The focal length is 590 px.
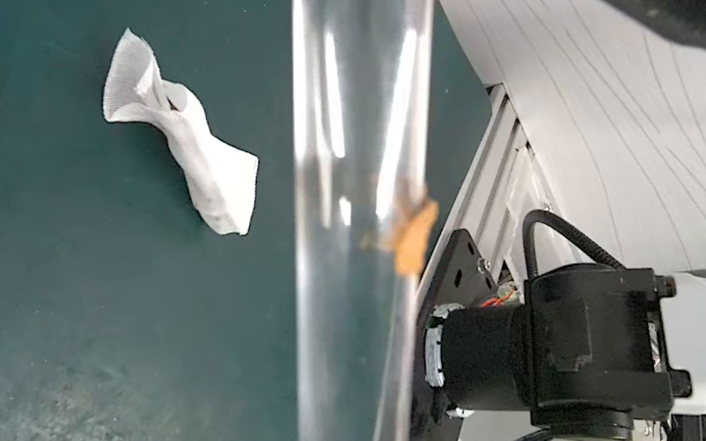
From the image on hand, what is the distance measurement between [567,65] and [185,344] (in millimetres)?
462

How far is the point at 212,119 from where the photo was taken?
29.4cm

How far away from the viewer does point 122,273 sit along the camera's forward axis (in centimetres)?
24.5

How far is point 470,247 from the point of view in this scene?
47.7 cm

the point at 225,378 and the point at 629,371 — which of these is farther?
the point at 629,371

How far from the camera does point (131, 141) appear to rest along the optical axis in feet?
0.838

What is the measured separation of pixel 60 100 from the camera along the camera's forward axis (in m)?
0.232

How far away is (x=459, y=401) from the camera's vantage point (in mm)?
395

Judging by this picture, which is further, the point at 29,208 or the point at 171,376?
the point at 171,376

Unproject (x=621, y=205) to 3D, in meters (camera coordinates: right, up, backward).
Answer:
(0.293, 0.019, -0.660)

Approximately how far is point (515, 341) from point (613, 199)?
1.179 feet

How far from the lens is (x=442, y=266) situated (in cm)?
44.6

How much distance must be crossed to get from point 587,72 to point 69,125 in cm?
49.0

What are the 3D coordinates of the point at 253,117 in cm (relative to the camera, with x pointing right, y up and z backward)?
(-5.5, 5.4, -31.8)

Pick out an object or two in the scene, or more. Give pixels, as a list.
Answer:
- test tube (359,100)

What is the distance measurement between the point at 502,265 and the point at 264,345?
29.5cm

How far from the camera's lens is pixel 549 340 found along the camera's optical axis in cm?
33.4

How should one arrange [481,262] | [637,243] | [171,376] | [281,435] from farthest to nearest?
[637,243] → [481,262] → [281,435] → [171,376]
